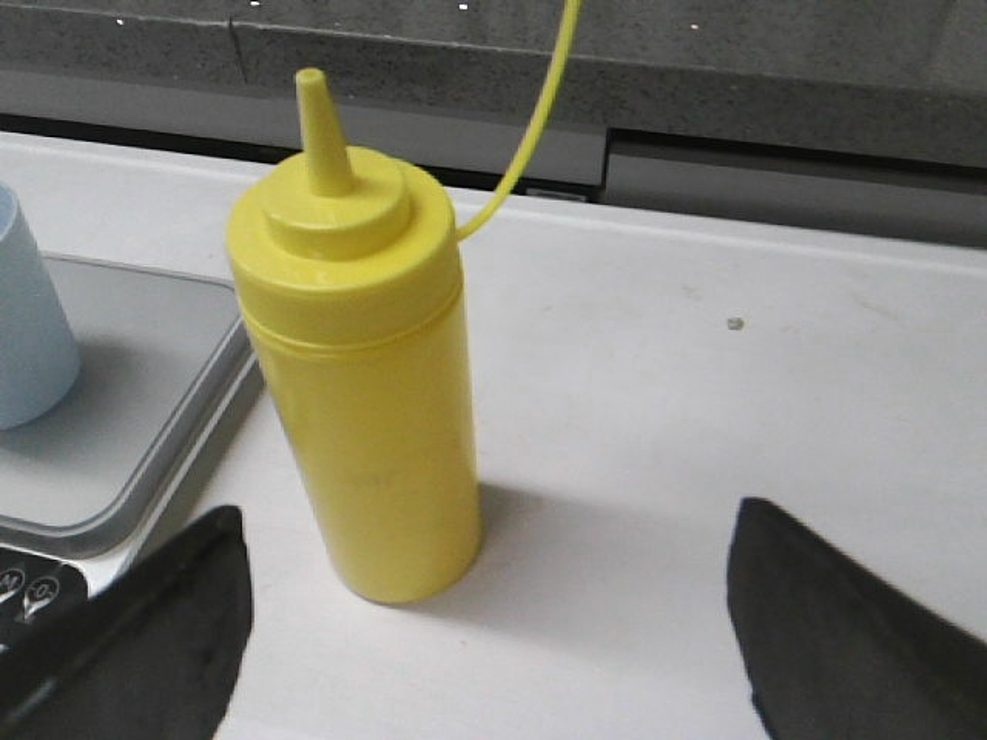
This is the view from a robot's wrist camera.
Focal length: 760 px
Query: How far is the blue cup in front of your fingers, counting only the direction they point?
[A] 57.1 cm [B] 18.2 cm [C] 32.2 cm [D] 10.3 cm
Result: B
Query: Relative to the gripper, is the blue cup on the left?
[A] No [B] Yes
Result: B
